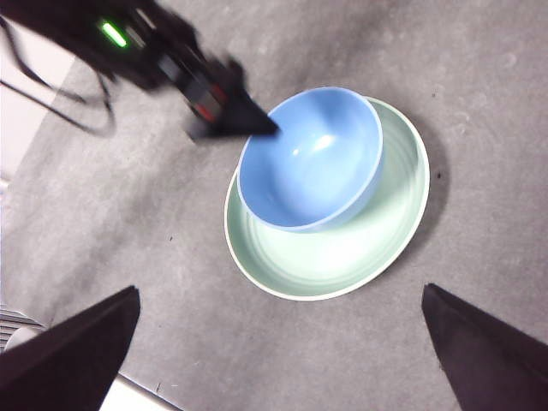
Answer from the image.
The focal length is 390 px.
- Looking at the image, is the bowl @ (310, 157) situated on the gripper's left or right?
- I'd say right.
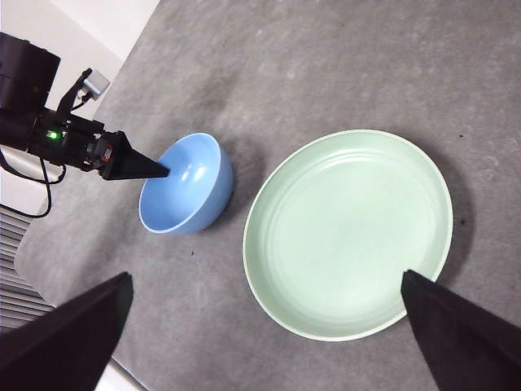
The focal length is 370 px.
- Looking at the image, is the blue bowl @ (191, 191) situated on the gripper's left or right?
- I'd say left.
